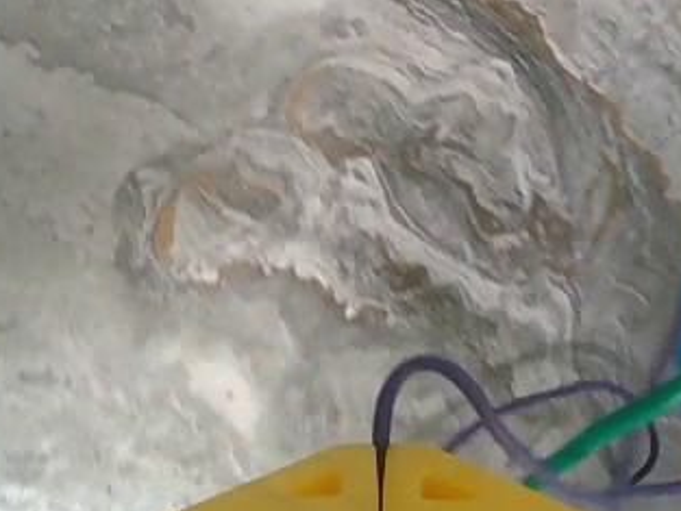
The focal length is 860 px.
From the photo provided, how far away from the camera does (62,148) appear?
111mm

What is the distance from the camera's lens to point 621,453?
19.3 cm

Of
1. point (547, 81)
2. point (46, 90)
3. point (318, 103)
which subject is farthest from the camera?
point (547, 81)

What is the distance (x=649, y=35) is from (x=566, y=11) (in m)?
0.02

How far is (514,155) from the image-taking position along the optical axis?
0.496 ft

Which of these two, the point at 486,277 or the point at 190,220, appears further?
the point at 486,277

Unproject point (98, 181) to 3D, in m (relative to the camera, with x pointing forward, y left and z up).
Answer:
(0.115, 0.032, 0.010)

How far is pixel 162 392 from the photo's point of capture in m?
0.13

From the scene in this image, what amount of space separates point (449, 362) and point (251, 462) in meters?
0.04

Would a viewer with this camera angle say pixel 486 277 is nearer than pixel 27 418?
No

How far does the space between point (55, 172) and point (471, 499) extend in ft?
0.22

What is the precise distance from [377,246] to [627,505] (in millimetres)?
102

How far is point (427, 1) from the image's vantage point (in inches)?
5.21

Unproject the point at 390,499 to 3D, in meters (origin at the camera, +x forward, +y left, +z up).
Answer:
(0.078, -0.005, -0.022)

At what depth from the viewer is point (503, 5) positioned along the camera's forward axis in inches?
5.52

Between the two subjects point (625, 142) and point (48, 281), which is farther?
point (625, 142)

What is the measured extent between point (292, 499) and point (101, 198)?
54mm

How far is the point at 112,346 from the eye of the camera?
0.12 metres

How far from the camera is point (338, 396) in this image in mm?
146

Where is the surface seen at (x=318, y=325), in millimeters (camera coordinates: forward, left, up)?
(140, 3, -11)

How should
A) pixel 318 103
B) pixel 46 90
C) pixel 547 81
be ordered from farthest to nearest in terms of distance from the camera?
pixel 547 81 > pixel 318 103 > pixel 46 90

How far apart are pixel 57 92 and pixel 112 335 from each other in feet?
0.12

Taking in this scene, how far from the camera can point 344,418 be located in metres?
0.15
